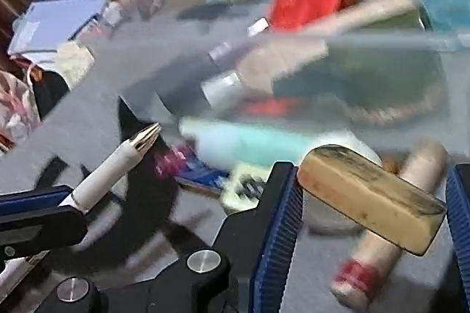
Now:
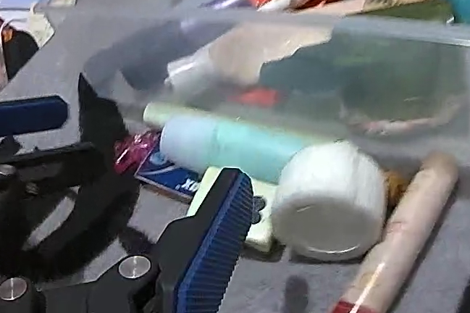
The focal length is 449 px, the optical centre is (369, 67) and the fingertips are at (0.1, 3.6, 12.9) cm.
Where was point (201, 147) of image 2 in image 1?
[231, 151]
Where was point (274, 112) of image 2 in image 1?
[286, 118]
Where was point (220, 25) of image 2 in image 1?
[241, 50]
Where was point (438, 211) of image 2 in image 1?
[429, 186]
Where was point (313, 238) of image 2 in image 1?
[324, 215]
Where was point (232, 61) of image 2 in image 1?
[254, 79]
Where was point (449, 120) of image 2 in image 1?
[431, 112]
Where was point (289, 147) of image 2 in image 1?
[303, 144]
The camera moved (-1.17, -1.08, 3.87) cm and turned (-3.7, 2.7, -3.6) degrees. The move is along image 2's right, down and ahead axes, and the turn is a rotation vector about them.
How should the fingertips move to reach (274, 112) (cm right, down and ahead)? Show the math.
Match in image 1: (286, 118)
Lens distortion: small
Corrected for the turn = (286, 118) rotated by (3.7, -2.7, 3.6) degrees = (262, 83)
Shift in y = 83 - 112 = -29 px
Pixels from centre = 83 - 67 = 16 px
Depth = (focal length * move down - pixels from centre * move ahead) / shift = (449 * (-1.08) - 16 * 3.87) / (-29) = (-484.92 - 61.92) / (-29) = -546.84 / (-29) = 18.9 cm
Right of the camera = (x - centre x) * depth / focal length = (274 - 369) * 18.9 / 449 = -4.0 cm
Down from the camera = (y - centre y) * depth / focal length = (112 - 67) * 18.9 / 449 = 1.9 cm
From the fingertips = (right, down, depth) - fingertips = (-4.0, 1.9, 18.9) - (0.1, 3.6, 12.9) = (-4.1, -1.7, 6.0) cm
Is that point where the fingertips would close? no
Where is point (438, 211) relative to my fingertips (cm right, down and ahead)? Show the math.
Match in image 1: (429, 186)
Lens distortion: small
Corrected for the turn = (429, 186) rotated by (3.7, -2.7, 3.6) degrees = (400, 158)
Shift in y = 158 - 211 = -53 px
Pixels from centre = 158 - 67 = 91 px
Depth = (focal length * move down - pixels from centre * move ahead) / shift = (449 * (-1.08) - 91 * 3.87) / (-53) = (-484.92 - 352.17) / (-53) = -837.09 / (-53) = 15.8 cm
Right of the camera ~ 2.6 cm
Down from the camera ~ 5.3 cm
From the fingertips = (right, down, depth) - fingertips = (2.6, 5.3, 15.8) - (0.1, 3.6, 12.9) = (2.5, 1.7, 2.9) cm
Is that point where the fingertips would close? no
